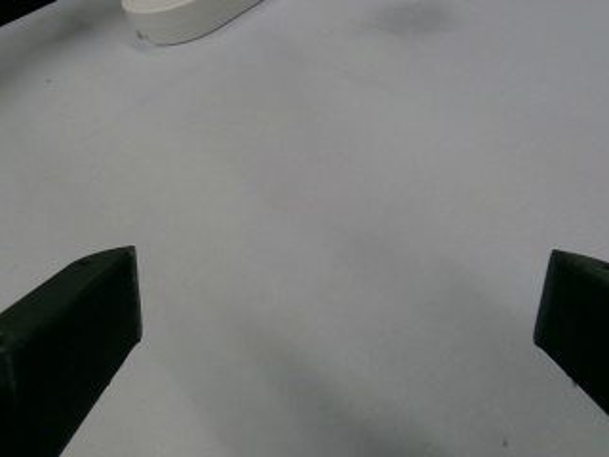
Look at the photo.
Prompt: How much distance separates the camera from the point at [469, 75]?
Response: roughly 247 mm

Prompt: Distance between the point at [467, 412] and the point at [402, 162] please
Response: roughly 122 mm

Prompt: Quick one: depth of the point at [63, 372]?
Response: roughly 65 mm

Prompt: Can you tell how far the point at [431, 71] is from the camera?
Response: roughly 256 mm

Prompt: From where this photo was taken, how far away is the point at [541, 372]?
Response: roughly 144 mm

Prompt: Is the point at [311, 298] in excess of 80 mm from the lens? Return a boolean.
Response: true

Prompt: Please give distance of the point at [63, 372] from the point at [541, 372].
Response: roughly 146 mm

